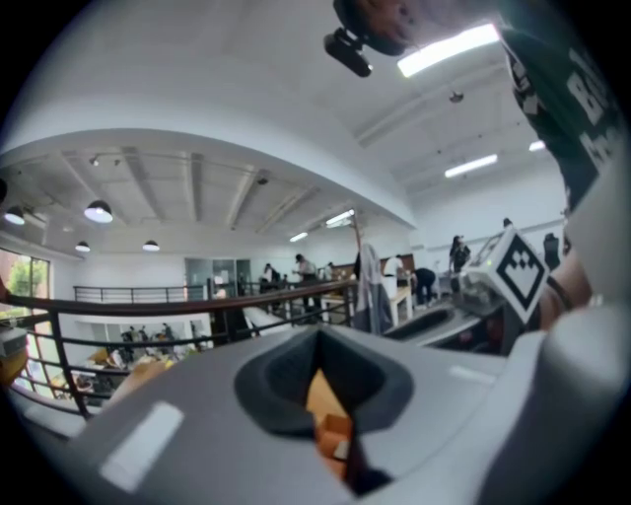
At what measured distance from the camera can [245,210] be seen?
4604mm

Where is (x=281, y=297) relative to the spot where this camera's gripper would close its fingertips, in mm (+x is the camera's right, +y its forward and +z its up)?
(-274, 941, -272)

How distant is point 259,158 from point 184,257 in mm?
5569

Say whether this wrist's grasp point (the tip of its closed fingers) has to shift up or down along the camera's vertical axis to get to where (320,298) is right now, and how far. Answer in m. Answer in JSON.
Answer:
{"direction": "down", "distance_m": 0.647}

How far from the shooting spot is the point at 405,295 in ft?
6.08

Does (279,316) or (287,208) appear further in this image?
(287,208)

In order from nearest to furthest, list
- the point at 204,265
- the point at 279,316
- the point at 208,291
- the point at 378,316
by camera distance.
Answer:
1. the point at 378,316
2. the point at 279,316
3. the point at 208,291
4. the point at 204,265

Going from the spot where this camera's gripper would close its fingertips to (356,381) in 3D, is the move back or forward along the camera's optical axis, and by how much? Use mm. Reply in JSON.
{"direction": "back", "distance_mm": 44}

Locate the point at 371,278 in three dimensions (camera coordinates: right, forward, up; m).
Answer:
(0.450, 1.196, -0.213)

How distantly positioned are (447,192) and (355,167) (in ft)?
12.23

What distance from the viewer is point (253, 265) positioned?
227.76 inches

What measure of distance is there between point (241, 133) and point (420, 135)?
333.0 centimetres

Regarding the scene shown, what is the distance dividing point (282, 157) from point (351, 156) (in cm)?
139.1

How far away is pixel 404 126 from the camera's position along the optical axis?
6.761ft

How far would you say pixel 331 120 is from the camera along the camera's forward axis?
194.1 centimetres

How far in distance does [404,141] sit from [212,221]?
657.2cm

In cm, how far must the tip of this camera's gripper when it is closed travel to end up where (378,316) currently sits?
128.1

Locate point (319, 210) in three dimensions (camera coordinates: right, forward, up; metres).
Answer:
(0.083, 5.080, 1.502)

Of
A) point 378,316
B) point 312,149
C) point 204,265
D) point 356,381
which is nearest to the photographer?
point 356,381

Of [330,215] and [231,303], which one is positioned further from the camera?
[330,215]

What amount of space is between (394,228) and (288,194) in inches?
147.69

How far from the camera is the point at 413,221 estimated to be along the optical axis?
12.642 feet

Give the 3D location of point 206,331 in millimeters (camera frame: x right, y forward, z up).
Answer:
(-3204, 3401, -2274)

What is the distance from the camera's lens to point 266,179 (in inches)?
96.62

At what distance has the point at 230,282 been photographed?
565.7 centimetres

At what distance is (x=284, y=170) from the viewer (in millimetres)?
1355

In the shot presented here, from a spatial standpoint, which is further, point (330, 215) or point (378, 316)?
point (330, 215)
